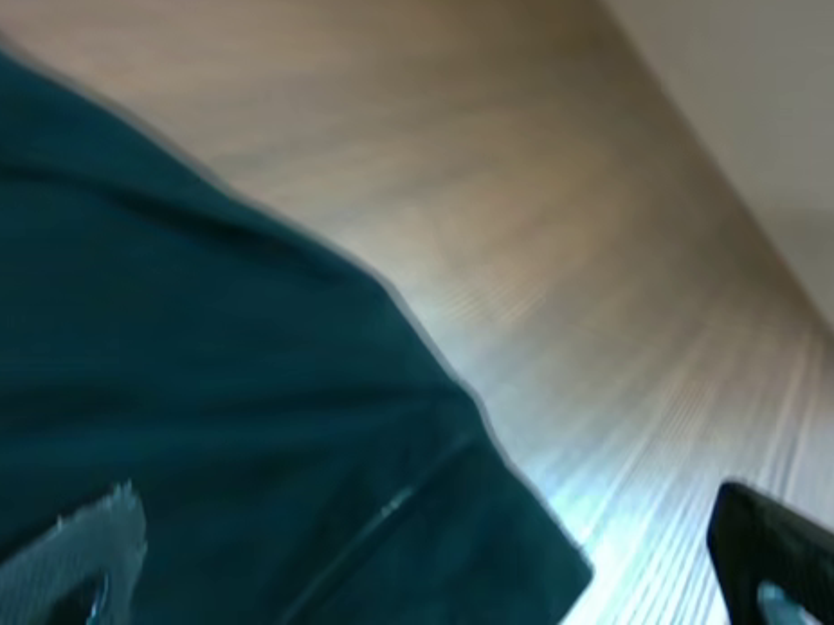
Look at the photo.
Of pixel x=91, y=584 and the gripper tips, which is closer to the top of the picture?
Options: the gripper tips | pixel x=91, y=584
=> the gripper tips
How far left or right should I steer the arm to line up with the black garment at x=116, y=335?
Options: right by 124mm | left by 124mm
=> left by 124mm
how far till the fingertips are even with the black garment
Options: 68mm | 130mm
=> 130mm
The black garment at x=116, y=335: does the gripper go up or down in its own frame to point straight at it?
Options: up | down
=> down
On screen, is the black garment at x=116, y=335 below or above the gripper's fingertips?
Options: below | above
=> above
